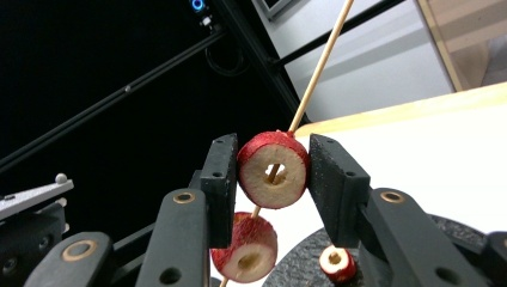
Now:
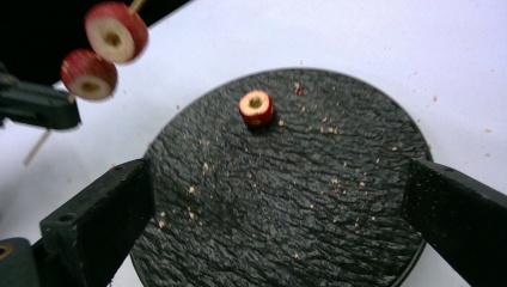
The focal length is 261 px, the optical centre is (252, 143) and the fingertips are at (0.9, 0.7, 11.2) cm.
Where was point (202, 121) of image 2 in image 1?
[288, 285]
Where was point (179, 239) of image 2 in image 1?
out of view
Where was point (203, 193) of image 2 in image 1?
out of view
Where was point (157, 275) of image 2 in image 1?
out of view
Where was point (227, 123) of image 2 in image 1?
[313, 284]
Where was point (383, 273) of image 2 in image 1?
out of view
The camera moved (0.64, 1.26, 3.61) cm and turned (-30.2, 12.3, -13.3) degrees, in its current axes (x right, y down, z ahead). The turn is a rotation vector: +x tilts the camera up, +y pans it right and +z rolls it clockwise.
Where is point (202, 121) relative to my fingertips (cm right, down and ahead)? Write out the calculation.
Same point in image 1: (288, 285)
Lens distortion: small
Without the rotation = (288, 285) rotated by (30.2, -12.3, 13.3) degrees = (215, 134)
Parallax in x = 215 − 202 = 13 px
Pixels from centre = 215 − 252 = -37 px
Depth = (focal length × move right − pixels from centre × move ahead) / parallax = (261 × 0.64 − (-37) × 3.61) / 13 = (167.04 − (-133.57)) / 13 = 300.61 / 13 = 23.1 cm
Right of the camera = (x − centre x) × depth / focal length = (202 − 252) × 23.1 / 261 = -4.4 cm
Down from the camera = (y − centre y) × depth / focal length = (121 − 143) × 23.1 / 261 = -1.9 cm
Offset = (right, down, depth) − fingertips = (-4.4, -1.9, 23.1) − (0.9, 0.7, 11.2) = (-5.3, -2.6, 11.9) cm
Between the fingers? no
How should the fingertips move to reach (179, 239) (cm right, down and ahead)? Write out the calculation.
Same point in image 1: out of view, so can't triangulate
Depth by eye ≈ 17.3 cm
Right of the camera = (x − centre x) × depth / focal length = (179 − 252) × 17.3 / 261 = -4.8 cm
Down from the camera = (y − centre y) × depth / focal length = (239 − 143) × 17.3 / 261 = 6.4 cm
Offset = (right, down, depth) − fingertips = (-4.8, 6.4, 17.3) − (0.9, 0.7, 11.2) = (-5.7, 5.7, 6.1) cm
Between the fingers? no
